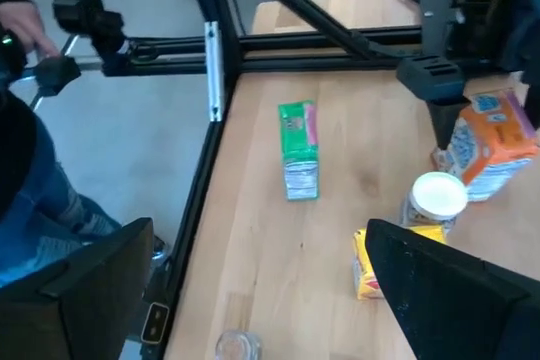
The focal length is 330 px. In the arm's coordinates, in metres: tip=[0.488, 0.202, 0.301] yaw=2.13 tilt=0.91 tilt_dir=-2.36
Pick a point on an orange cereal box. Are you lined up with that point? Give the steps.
Orange cereal box: at (492, 148)
Spot straight below the gripper: (315, 326)
Offset right in the picture ≈ 0.180 m
Offset up in the picture ≈ 0.131 m
Picture right, in the arm's axes = (cos(yaw), sin(yaw)) = (cos(2.13), sin(2.13)) = (-0.531, 0.848)
Picture up, in the arm's axes = (-sin(yaw), cos(yaw)) = (-0.848, -0.531)
Move = offset right × picture right + offset up × picture up = 0.180 × (-0.531, 0.848) + 0.131 × (-0.848, -0.531) = (-0.207, 0.083) m
Target = tip + move = (0.488, 0.202) + (-0.207, 0.083) = (0.281, 0.285) m
Length of the move = √((-0.207)² + 0.083²) = 0.223 m
Lined up (within 0.02 m)? 0.223 ≥ 0.02, so no
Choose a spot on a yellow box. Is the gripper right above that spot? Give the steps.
Yellow box: at (368, 289)
Spot straight below the gripper: (315, 326)
Offset right in the picture ≈ 0.059 m
Offset up in the picture ≈ 0.027 m
Picture right, in the arm's axes = (cos(yaw), sin(yaw)) = (cos(2.13), sin(2.13)) = (-0.531, 0.848)
Picture up, in the arm's axes = (-sin(yaw), cos(yaw)) = (-0.848, -0.531)
Move = offset right × picture right + offset up × picture up = 0.059 × (-0.531, 0.848) + 0.027 × (-0.848, -0.531) = (-0.054, 0.036) m
Target = tip + move = (0.488, 0.202) + (-0.054, 0.036) = (0.434, 0.238) m
Length of the move = √((-0.054)² + 0.036²) = 0.065 m
Lined up (within 0.02 m)? 0.065 ≥ 0.02, so no
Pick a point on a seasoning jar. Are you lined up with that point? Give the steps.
Seasoning jar: at (435, 203)
Spot straight below the gripper: (315, 326)
Offset right in the picture ≈ 0.124 m
Offset up in the picture ≈ 0.089 m
Picture right, in the arm's axes = (cos(yaw), sin(yaw)) = (cos(2.13), sin(2.13)) = (-0.531, 0.848)
Picture up, in the arm's axes = (-sin(yaw), cos(yaw)) = (-0.848, -0.531)
Move = offset right × picture right + offset up × picture up = 0.124 × (-0.531, 0.848) + 0.089 × (-0.848, -0.531) = (-0.141, 0.058) m
Target = tip + move = (0.488, 0.202) + (-0.141, 0.058) = (0.347, 0.260) m
Length of the move = √((-0.141)² + 0.058²) = 0.152 m
Lined up (within 0.02 m)? 0.152 ≥ 0.02, so no
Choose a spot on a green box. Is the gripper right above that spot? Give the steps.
Green box: at (297, 114)
Spot straight below the gripper: (315, 326)
Offset right in the picture ≈ 0.013 m, ignoring height (the point only appears left of the landing spot because of the viewpoint)
Offset up in the picture ≈ 0.201 m
Picture right, in the arm's axes = (cos(yaw), sin(yaw)) = (cos(2.13), sin(2.13)) = (-0.531, 0.848)
Picture up, in the arm's axes = (-sin(yaw), cos(yaw)) = (-0.848, -0.531)
Move = offset right × picture right + offset up × picture up = 0.013 × (-0.531, 0.848) + 0.201 × (-0.848, -0.531) = (-0.177, -0.096) m
Target = tip + move = (0.488, 0.202) + (-0.177, -0.096) = (0.311, 0.106) m
Length of the move = √((-0.177)² + (-0.096)²) = 0.201 m
Lined up (within 0.02 m)? 0.201 ≥ 0.02, so no
